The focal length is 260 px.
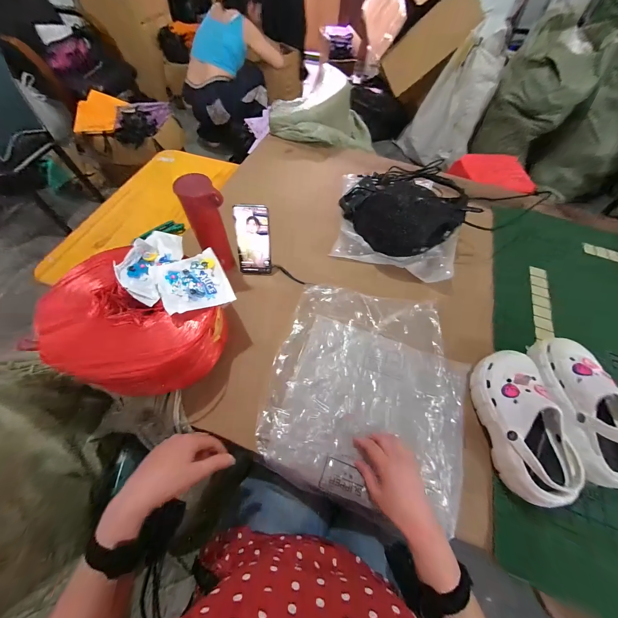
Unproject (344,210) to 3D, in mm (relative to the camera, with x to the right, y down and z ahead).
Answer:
(103, -284, 754)

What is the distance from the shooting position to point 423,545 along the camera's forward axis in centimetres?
35.5

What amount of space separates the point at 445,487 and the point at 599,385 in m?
0.309

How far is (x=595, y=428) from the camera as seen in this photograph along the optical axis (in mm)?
411

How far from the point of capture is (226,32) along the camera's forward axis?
162.6 cm

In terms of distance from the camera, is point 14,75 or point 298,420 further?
point 14,75

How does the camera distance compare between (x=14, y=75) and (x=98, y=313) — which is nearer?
(x=98, y=313)

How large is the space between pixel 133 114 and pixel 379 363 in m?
1.991

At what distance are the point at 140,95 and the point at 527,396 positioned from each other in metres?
2.960

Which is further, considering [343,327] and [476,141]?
[476,141]

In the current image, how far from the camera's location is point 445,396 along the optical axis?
0.515 meters

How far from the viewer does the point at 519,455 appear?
1.337 feet

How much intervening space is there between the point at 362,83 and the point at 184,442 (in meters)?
2.855

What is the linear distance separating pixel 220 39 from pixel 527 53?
2068 mm

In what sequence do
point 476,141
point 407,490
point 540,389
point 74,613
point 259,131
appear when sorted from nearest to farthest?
point 74,613
point 407,490
point 540,389
point 259,131
point 476,141

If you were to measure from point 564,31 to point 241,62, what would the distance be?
2133mm

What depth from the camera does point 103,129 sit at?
5.097 feet

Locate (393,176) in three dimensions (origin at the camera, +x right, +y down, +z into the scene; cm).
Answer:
(23.1, -36.2, 71.9)

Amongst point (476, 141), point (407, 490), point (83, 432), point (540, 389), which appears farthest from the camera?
point (476, 141)

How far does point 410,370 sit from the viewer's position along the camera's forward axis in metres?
0.542

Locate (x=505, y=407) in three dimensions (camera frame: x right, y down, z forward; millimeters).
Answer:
(338, 169, 450)

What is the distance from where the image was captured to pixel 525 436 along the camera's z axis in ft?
1.353

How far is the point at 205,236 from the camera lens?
1.769 ft
